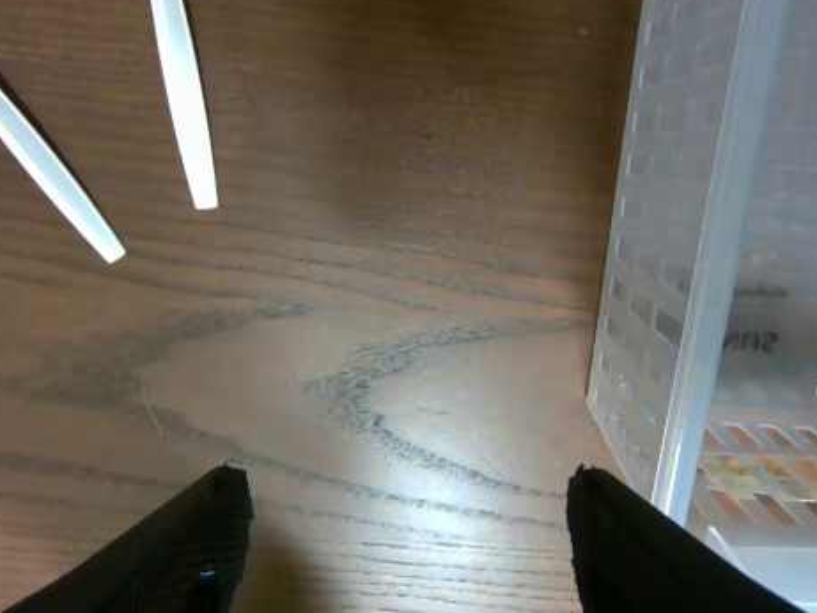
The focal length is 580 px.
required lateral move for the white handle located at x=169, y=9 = left
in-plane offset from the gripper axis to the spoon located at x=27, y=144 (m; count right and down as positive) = (-0.13, -0.03)
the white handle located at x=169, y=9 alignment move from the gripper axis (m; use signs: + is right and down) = (-0.07, -0.07)
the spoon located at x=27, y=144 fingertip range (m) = 0.18
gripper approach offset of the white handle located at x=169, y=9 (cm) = 13
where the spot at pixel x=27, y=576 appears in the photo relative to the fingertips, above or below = below
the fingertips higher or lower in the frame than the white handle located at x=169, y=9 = lower
